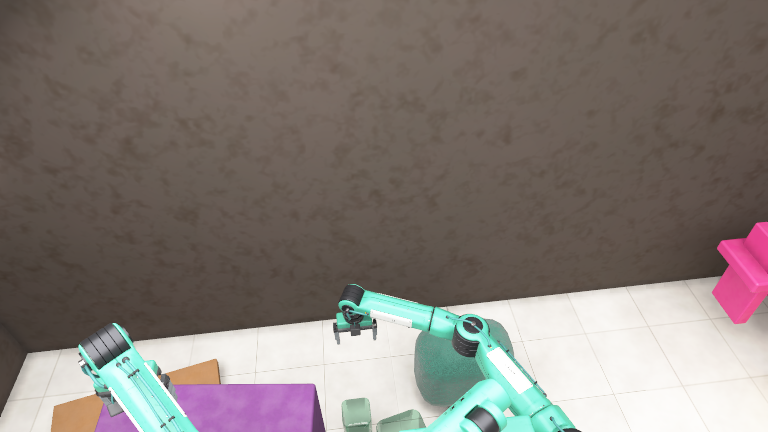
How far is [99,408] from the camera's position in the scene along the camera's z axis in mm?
2018

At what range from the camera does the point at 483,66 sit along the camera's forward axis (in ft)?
5.13

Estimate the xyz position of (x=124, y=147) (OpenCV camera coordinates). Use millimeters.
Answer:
(-797, -211, 1612)

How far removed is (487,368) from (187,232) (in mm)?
1142

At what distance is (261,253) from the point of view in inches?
78.61

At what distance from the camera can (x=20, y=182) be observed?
1.66 metres

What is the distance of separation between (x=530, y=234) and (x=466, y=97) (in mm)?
724

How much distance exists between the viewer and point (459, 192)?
6.234 feet

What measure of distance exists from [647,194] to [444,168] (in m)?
0.83

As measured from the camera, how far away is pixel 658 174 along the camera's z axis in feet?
6.41

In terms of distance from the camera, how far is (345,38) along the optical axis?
145.7 centimetres

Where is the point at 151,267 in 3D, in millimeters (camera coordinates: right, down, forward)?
(-877, 194, 1980)

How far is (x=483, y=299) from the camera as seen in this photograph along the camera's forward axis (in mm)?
2361

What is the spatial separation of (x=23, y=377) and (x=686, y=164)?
2749 mm

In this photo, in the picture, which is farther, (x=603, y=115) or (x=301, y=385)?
(x=603, y=115)

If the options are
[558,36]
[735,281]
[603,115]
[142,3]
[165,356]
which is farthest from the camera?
[165,356]

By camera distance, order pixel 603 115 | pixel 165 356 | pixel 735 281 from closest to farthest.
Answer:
pixel 603 115 → pixel 735 281 → pixel 165 356

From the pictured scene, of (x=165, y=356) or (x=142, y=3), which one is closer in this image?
(x=142, y=3)

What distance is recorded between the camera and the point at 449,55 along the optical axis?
1.53m

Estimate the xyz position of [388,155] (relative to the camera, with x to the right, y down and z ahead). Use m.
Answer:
(0.015, -0.202, 1.749)

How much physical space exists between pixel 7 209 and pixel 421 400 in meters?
1.60

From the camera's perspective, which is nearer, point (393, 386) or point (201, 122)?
point (201, 122)

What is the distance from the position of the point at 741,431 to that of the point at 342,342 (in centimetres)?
154.3
